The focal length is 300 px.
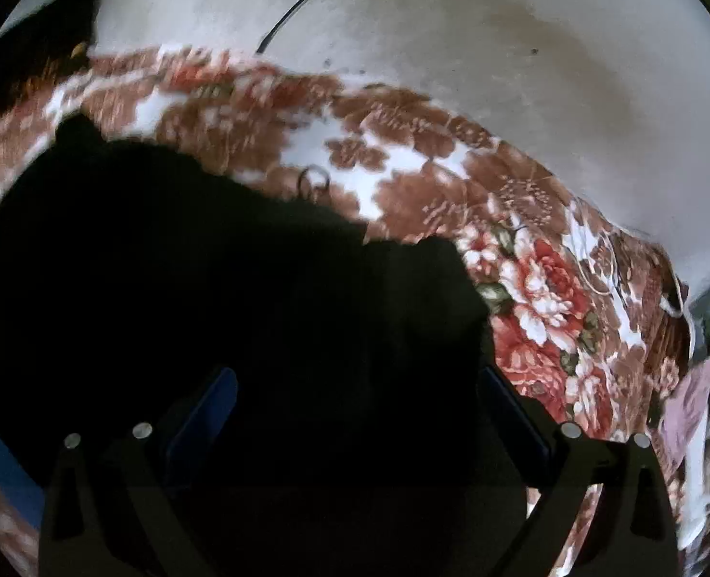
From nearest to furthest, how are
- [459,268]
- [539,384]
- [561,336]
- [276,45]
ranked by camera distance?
[459,268] < [539,384] < [561,336] < [276,45]

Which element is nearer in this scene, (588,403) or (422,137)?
(588,403)

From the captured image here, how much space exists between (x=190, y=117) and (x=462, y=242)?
40.5 cm

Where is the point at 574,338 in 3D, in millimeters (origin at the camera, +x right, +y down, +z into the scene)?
(317, 73, 335)

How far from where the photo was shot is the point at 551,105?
0.352 meters

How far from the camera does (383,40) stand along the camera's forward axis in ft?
1.183

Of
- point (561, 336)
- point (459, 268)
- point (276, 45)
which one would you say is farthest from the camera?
point (276, 45)

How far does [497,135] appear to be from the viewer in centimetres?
43.1

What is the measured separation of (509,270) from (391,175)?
198 millimetres

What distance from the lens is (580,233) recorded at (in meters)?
0.407

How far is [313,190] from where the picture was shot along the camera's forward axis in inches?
12.84

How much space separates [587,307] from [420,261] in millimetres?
361

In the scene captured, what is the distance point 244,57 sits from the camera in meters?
0.392

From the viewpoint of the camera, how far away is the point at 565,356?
1.028ft

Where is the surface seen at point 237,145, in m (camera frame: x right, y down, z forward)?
(-0.152, -0.183, 0.327)

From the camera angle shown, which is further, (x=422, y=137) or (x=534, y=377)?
(x=422, y=137)

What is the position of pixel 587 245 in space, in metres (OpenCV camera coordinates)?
(0.427, -0.078, 0.413)

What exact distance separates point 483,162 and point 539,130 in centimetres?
16.0

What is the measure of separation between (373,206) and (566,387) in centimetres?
33.1

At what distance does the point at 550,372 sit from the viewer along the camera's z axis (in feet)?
0.956

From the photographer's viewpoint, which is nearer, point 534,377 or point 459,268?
point 459,268

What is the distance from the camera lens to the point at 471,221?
0.360 m

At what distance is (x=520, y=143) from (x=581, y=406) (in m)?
0.443
